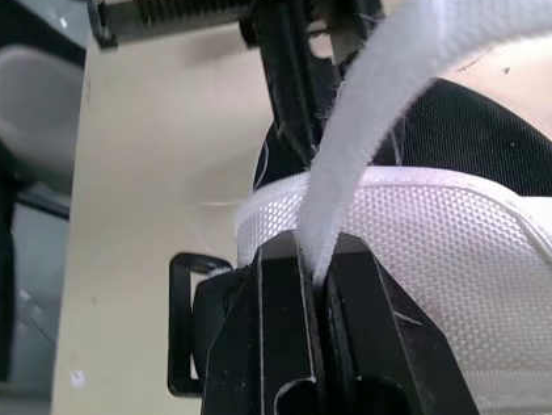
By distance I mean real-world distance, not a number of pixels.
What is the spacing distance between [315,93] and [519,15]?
65 millimetres

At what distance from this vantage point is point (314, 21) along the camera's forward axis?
0.13 m

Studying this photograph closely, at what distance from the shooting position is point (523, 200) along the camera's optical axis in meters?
0.11

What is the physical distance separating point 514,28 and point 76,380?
0.525 ft

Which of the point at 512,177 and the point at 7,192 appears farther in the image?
the point at 7,192

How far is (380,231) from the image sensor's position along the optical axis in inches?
4.27

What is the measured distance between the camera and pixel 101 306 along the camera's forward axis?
17.2 centimetres

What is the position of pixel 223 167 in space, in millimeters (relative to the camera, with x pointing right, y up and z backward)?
(-18, 14, -177)

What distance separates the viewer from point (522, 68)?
164 mm

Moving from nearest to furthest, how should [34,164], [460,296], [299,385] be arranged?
[299,385] < [460,296] < [34,164]

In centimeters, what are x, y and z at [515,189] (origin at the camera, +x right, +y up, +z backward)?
(6.1, 0.5, -13.1)

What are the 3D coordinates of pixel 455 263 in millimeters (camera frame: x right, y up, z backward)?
(38, -12, -108)

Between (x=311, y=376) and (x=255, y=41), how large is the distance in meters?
0.11

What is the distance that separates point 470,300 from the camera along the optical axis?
106 millimetres

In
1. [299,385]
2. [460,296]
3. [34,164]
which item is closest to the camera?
[299,385]

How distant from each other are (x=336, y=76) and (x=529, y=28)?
0.223 ft

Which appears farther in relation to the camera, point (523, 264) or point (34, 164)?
point (34, 164)

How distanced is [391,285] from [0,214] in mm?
307

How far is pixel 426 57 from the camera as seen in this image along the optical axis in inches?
2.61

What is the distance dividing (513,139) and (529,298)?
49mm

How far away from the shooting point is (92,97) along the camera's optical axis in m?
0.20

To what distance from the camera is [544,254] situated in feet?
0.36

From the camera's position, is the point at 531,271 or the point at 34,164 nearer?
the point at 531,271
